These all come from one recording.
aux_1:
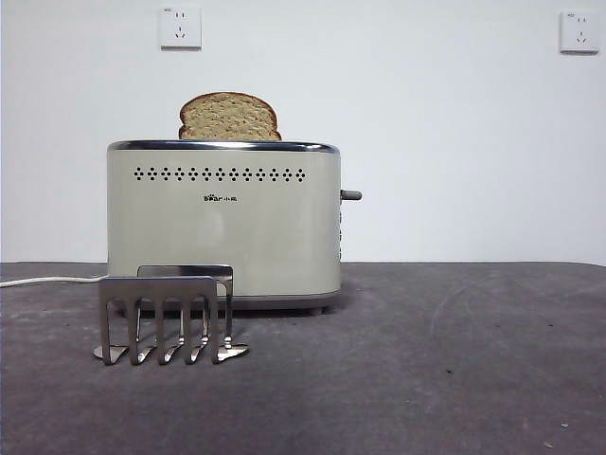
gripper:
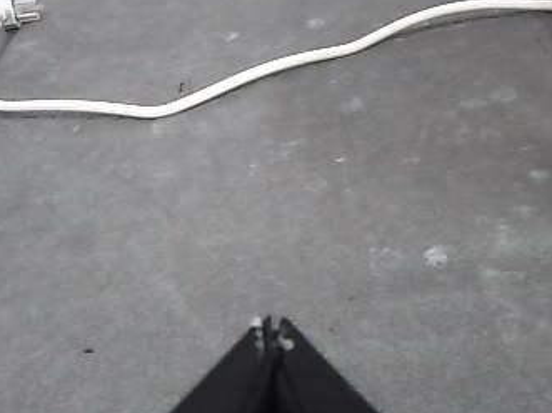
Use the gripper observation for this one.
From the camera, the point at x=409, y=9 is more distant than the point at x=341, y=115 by 12.0 cm.
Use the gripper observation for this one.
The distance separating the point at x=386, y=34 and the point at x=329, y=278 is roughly 25.3 cm.
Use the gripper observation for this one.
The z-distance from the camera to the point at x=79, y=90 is 54.3 cm.
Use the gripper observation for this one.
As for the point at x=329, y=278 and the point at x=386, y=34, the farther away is the point at x=386, y=34.
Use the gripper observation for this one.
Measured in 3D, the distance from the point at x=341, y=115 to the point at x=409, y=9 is 16.4 cm.
